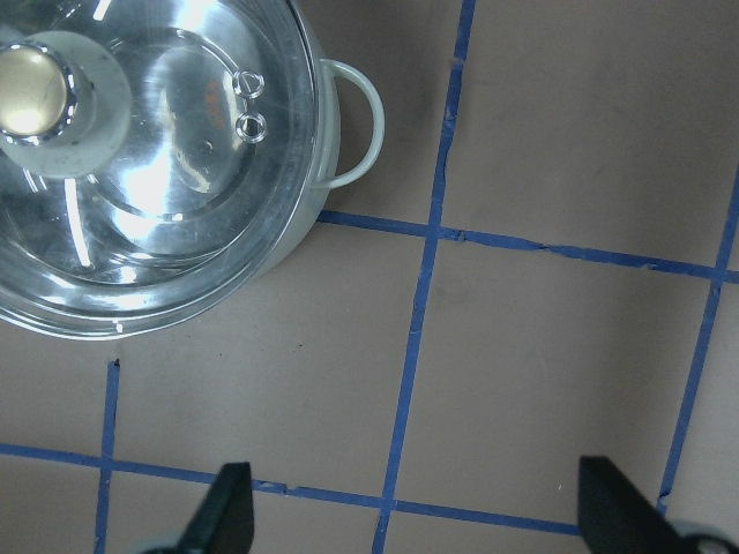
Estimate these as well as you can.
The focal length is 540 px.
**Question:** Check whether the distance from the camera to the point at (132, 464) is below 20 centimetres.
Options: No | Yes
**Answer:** No

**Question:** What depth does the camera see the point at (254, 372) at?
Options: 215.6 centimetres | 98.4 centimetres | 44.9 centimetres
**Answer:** 44.9 centimetres

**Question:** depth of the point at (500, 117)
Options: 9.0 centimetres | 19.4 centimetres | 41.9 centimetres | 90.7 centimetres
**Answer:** 41.9 centimetres

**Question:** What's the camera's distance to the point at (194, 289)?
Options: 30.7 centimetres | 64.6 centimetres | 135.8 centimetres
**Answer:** 30.7 centimetres

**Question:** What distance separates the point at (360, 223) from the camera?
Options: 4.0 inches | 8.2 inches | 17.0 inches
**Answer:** 17.0 inches

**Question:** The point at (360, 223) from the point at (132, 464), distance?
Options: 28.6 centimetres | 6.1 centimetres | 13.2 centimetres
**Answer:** 28.6 centimetres

